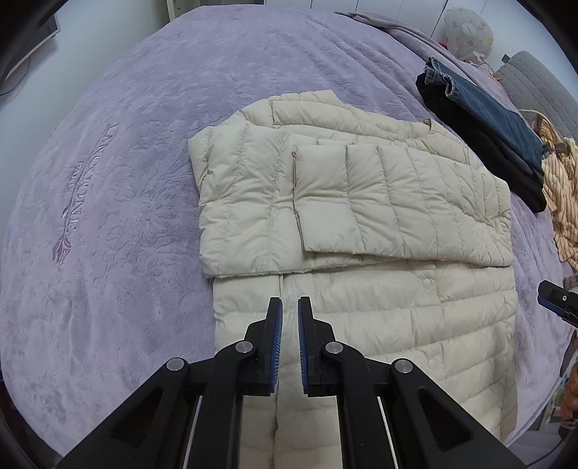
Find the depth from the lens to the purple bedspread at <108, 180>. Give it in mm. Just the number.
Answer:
213
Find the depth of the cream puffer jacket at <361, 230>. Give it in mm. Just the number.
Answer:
195
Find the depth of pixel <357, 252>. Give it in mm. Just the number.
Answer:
188
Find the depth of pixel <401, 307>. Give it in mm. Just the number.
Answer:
183
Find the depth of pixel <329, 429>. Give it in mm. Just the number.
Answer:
135
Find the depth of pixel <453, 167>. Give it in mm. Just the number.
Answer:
223
